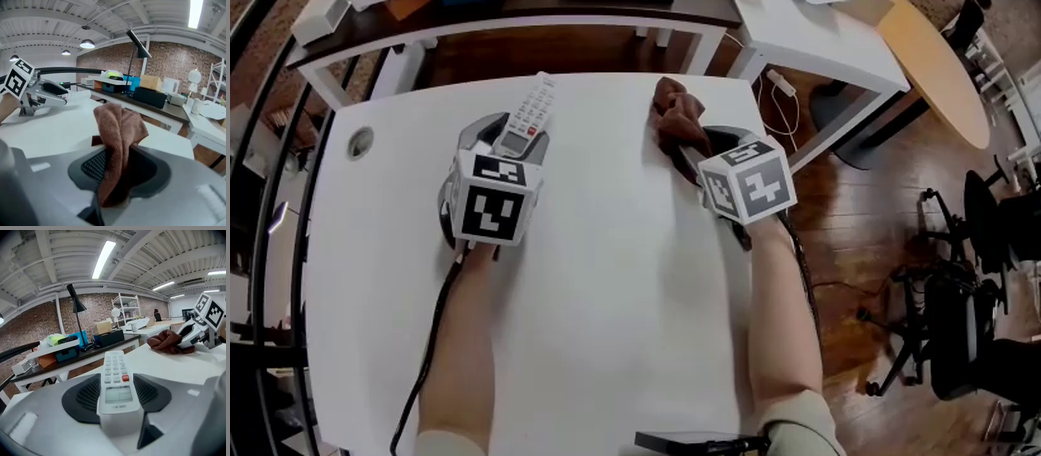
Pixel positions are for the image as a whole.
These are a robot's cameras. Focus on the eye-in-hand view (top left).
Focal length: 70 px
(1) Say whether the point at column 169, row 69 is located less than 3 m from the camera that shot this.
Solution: Yes.
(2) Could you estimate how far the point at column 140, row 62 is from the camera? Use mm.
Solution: 2101 mm.
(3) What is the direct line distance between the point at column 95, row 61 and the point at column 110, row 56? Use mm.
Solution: 1140 mm.
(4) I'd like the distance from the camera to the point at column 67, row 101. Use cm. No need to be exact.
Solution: 22 cm.
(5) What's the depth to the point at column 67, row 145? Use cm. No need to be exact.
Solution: 12 cm.
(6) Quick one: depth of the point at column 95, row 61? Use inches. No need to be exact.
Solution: 137 in.
